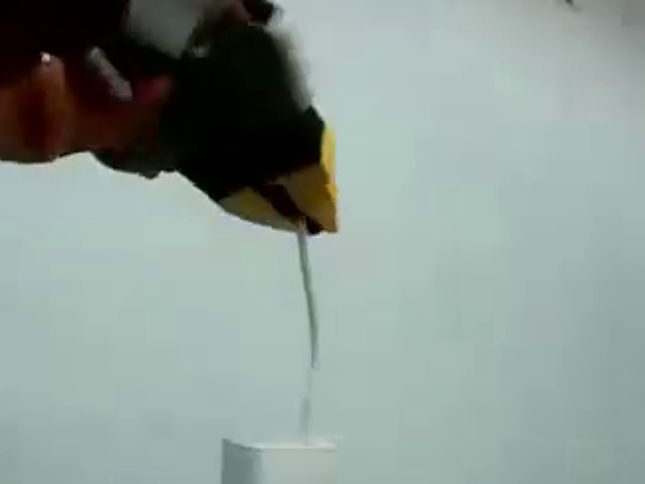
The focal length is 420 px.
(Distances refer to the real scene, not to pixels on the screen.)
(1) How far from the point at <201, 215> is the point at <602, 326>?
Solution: 76.0 cm
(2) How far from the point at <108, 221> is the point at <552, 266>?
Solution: 76.0 cm
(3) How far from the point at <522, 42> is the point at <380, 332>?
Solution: 91.2 cm
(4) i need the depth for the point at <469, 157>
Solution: 74.7 cm
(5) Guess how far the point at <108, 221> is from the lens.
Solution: 56.0 cm
